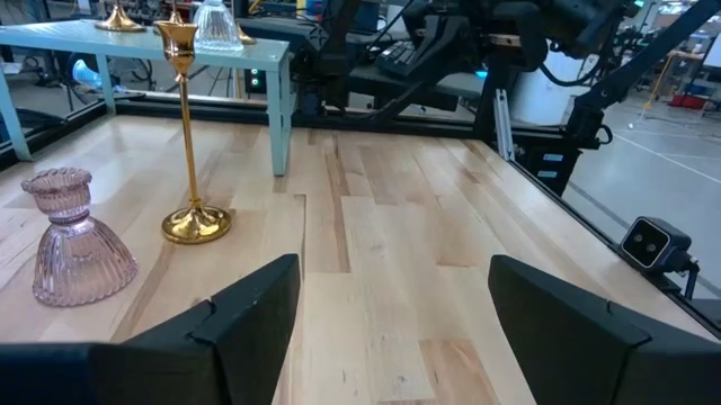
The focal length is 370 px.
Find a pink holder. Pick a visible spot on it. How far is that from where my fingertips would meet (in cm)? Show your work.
Where the fingertips would meet: at (397, 269), depth ≈ 11.0 cm
Pink holder: at (73, 236), depth ≈ 26.8 cm
Ahead = object depth − fingertip depth = 26.8 − 11.0 = 15.8 cm
Right of the fingertips ≈ -22.5 cm
Down from the fingertips ≈ 0.4 cm
Straight-line distance = √(ahead² + right² + down²) = √(15.8² + (-22.5)² + 0.4²) = 27.5 cm
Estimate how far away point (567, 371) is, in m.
0.073
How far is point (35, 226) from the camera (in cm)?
31.1
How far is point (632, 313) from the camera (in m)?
0.069
